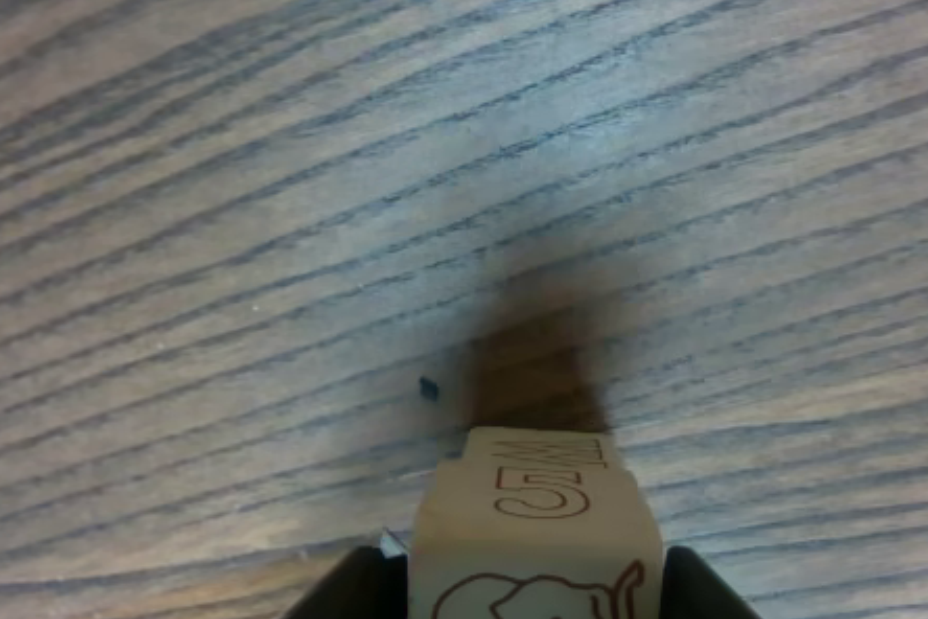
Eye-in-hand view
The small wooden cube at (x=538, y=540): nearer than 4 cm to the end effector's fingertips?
yep
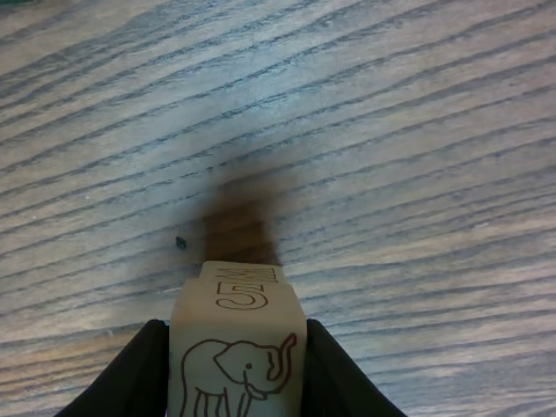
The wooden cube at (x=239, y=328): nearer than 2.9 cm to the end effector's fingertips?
yep
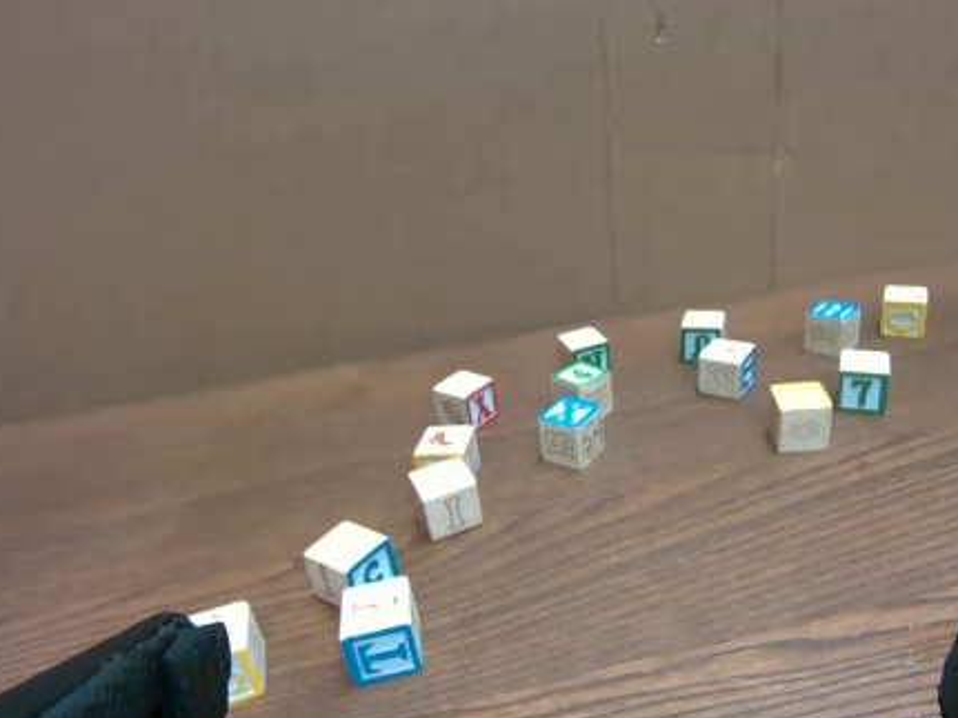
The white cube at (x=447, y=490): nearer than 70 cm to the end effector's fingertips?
yep
